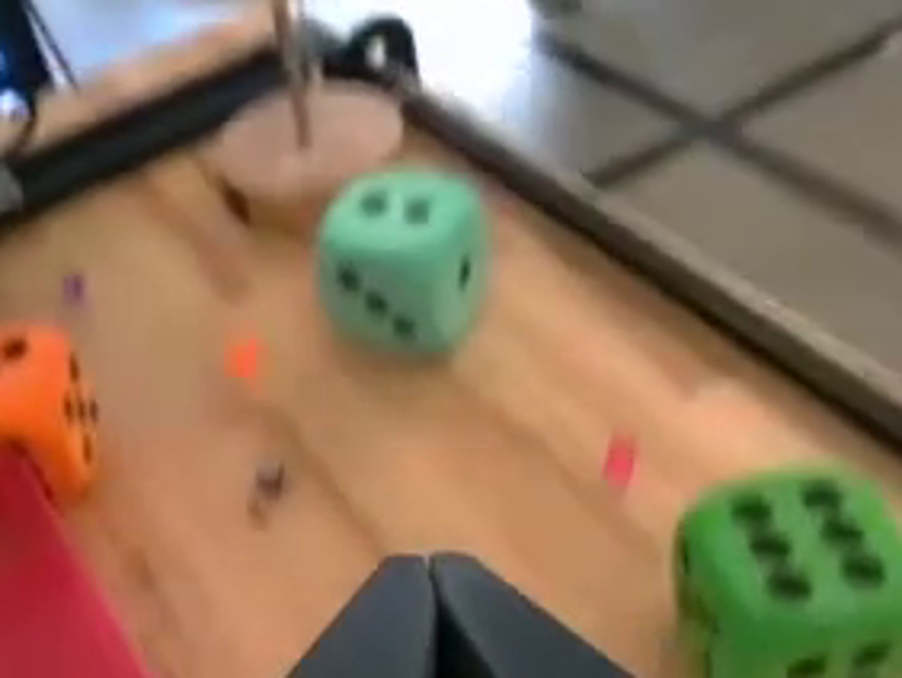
Would a 12 centimeters slot accommodate the teal die at <404, 219> widthwise?
Yes

Estimate depth: the green die at <794, 567>.
39.5 centimeters

I need the actual distance from the orange die at <1, 398> to the teal die at <404, 219>, not the on-screen one.
24.2 centimeters

